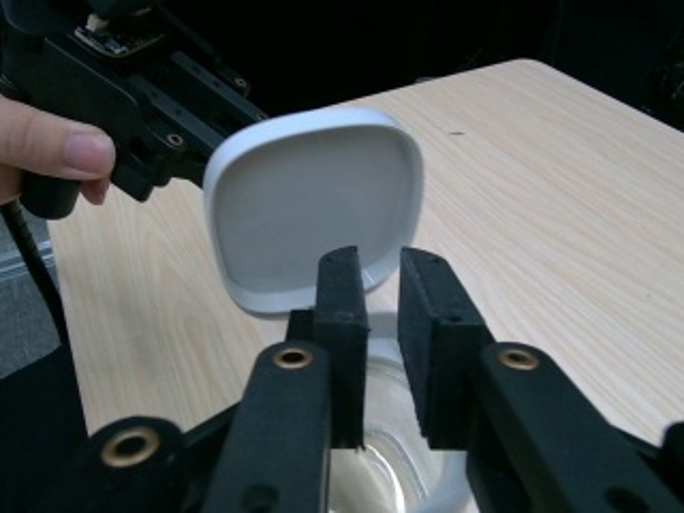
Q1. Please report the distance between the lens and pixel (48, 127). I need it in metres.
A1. approx. 0.158 m

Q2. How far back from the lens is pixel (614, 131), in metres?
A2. approx. 0.487 m

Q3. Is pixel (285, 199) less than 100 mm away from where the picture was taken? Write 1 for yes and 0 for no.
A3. 0

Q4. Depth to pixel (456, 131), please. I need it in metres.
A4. approx. 0.478 m

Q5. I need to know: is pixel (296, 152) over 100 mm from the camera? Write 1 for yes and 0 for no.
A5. 1

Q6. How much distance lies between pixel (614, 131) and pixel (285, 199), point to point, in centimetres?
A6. approx. 46.7 cm

